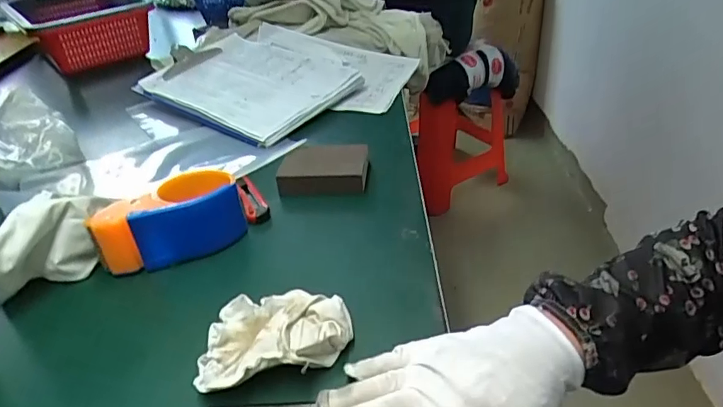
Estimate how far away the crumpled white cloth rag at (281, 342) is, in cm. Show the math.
Endpoints: (197, 360), (352, 328)
True span ≈ 11.9 cm
Span in the image = √((352 − 197)² + (360 − 328)²) = 158 px
Focal length ≈ 500 px
Depth = focal length × true span ÷ span in the image = 500 × 11.9 ÷ 158 = 37.7 cm
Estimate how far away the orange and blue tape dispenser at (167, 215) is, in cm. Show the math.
Endpoints: (97, 246), (240, 198)
True span ≈ 14.9 cm
Span in the image = √((240 − 97)² + (246 − 198)²) = 151 px
Depth = focal length × true span ÷ span in the image = 500 × 14.9 ÷ 151 = 49.3 cm
